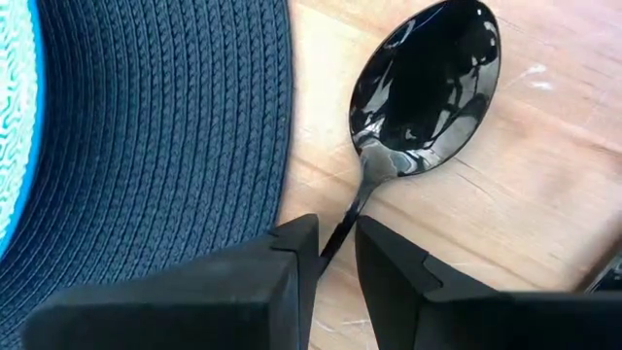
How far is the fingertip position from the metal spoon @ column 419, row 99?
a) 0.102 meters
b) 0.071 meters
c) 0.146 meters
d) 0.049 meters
d

